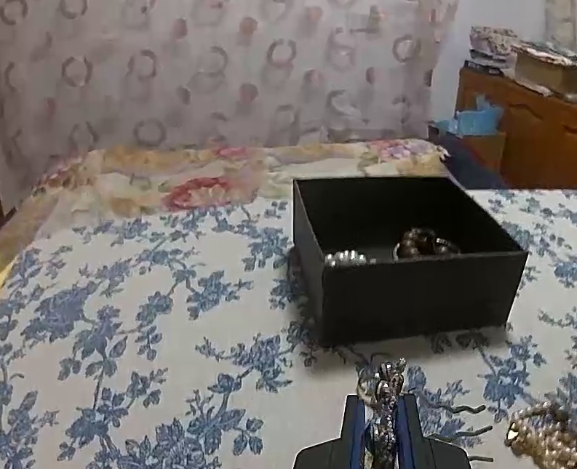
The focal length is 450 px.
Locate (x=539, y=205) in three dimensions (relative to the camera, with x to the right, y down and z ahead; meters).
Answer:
(0.280, -0.040, 0.450)

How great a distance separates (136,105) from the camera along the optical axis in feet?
6.479

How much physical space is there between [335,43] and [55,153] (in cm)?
143.4

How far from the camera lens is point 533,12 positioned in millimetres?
1969

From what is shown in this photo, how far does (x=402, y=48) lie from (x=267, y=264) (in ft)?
6.762

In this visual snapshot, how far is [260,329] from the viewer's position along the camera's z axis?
10.80 inches

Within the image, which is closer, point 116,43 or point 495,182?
point 495,182

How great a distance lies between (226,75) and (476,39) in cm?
130.8

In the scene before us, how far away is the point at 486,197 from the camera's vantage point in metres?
0.460

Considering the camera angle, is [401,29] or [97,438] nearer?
[97,438]

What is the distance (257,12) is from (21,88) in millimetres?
1160

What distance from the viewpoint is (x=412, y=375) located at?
234 mm

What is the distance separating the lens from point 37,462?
0.604ft

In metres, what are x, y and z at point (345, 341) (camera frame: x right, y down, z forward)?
(0.033, 0.063, 0.257)

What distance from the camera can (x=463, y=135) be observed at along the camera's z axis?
6.114 feet

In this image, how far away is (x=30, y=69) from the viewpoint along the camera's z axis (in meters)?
1.758

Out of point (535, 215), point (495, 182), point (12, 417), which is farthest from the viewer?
point (495, 182)

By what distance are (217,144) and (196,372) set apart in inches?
78.80

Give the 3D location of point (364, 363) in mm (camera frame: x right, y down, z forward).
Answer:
(43, 73, 245)

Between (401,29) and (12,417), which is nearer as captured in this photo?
(12,417)

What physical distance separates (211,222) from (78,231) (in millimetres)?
136

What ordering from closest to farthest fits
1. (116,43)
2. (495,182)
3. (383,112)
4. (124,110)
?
(495,182), (116,43), (124,110), (383,112)

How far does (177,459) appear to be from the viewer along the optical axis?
190mm
